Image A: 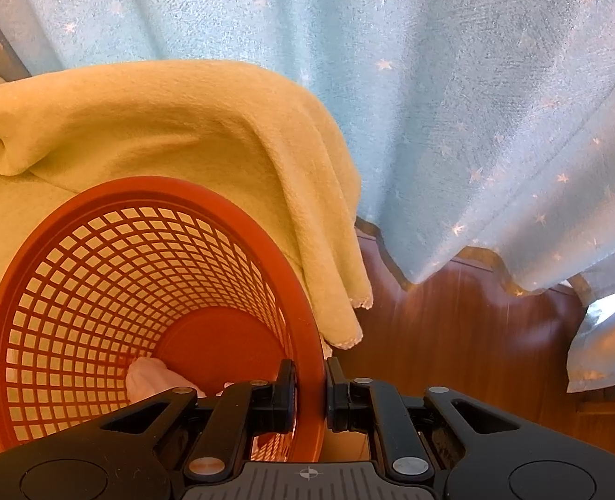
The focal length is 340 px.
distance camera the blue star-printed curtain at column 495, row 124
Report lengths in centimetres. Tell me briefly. About 29.4 cm.
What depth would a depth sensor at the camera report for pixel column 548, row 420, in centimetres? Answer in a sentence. That's 61.2 cm.
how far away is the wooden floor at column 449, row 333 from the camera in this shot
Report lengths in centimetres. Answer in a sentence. It's 71.1 cm away.
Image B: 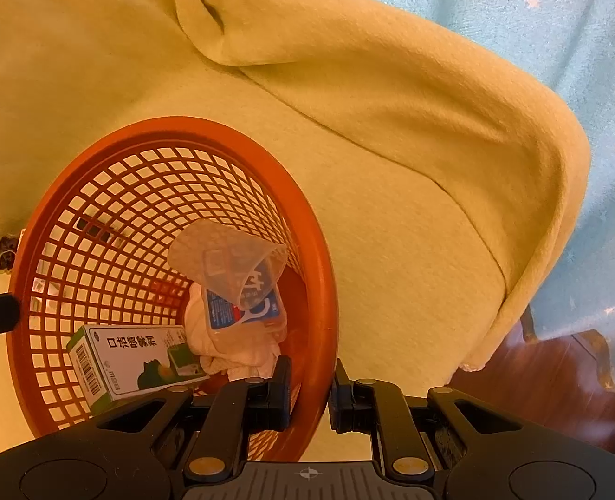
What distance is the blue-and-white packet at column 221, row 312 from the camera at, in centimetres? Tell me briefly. Estimated at 20.0 cm.
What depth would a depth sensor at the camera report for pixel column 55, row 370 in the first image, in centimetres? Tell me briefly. Close to 16.7 cm.
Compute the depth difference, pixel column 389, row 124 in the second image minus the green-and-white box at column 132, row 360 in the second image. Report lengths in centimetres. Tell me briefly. 16.7 cm more distance.
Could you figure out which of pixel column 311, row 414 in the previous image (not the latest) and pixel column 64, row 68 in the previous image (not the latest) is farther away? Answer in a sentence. Pixel column 64, row 68 in the previous image (not the latest) is further away.
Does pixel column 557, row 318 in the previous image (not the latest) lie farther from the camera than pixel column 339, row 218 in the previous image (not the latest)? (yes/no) Yes.
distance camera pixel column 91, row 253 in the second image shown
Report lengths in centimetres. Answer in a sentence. The depth is 18.9 cm.
